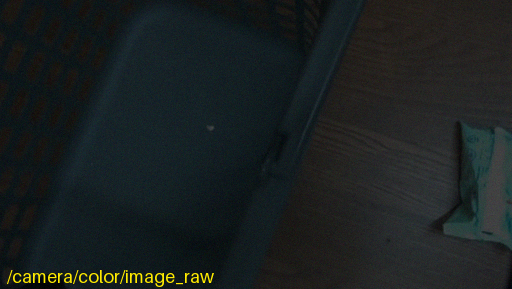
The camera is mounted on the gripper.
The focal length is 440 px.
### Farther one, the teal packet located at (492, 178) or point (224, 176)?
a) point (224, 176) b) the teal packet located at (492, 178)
a) point (224, 176)

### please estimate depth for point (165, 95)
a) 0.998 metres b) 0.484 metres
b) 0.484 metres

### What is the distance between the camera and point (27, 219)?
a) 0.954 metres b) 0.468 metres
b) 0.468 metres

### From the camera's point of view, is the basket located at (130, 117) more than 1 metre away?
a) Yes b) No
b) No

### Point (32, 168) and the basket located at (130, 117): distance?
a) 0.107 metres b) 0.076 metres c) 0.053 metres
a) 0.107 metres

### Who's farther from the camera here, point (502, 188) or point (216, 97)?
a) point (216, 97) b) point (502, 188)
a) point (216, 97)

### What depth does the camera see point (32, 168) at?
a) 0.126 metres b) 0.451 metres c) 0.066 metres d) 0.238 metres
b) 0.451 metres

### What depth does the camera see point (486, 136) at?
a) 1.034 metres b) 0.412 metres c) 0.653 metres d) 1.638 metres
b) 0.412 metres

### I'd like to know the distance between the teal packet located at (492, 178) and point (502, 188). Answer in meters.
0.013 metres

